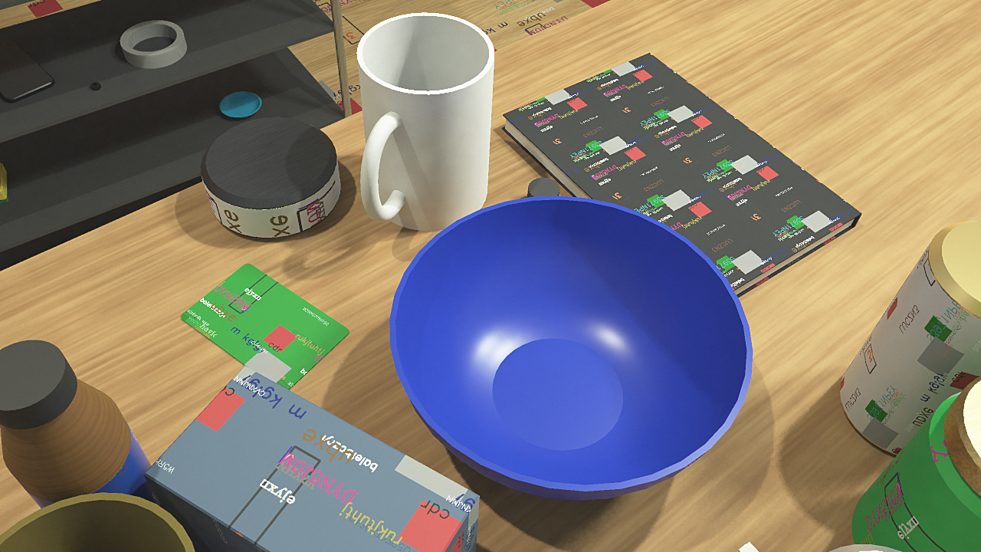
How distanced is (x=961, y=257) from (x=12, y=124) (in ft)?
4.110

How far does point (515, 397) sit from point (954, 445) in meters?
0.213

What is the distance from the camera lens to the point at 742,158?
58.1cm

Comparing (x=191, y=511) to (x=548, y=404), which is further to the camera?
(x=548, y=404)

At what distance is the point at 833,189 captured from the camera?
0.584 meters

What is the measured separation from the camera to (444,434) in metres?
0.373

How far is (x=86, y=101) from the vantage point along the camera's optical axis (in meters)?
1.257

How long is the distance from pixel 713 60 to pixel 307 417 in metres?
0.469

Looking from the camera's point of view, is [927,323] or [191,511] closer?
[191,511]

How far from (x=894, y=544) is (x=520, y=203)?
24.9 cm

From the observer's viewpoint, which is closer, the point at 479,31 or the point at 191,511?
the point at 191,511

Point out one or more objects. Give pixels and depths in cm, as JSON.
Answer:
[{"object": "bottle", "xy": [63, 430], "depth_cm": 30.9}, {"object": "book", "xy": [682, 168], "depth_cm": 57.2}]

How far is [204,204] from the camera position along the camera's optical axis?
551mm

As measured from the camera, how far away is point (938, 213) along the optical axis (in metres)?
0.573

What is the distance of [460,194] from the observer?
0.527 meters

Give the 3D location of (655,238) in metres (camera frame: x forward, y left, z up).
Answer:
(0.466, -0.092, 0.021)

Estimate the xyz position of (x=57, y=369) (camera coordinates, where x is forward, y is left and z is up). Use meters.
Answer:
(0.301, 0.155, -0.033)

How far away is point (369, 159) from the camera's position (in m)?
0.463
